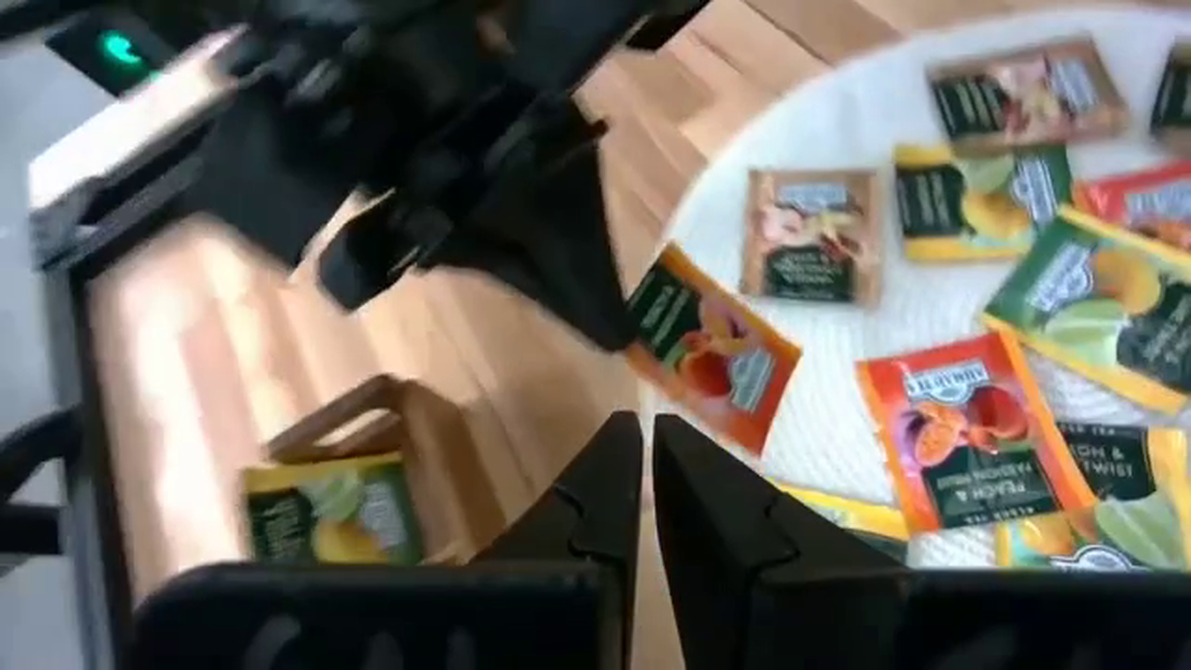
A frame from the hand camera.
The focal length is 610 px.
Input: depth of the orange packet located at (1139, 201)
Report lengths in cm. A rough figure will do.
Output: approx. 26 centimetres
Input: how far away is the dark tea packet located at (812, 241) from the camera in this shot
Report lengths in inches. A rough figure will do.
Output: approx. 12 inches
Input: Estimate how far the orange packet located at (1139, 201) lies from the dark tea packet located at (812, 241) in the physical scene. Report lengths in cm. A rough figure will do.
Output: approx. 14 centimetres
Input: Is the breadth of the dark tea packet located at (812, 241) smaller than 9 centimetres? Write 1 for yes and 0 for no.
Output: 1
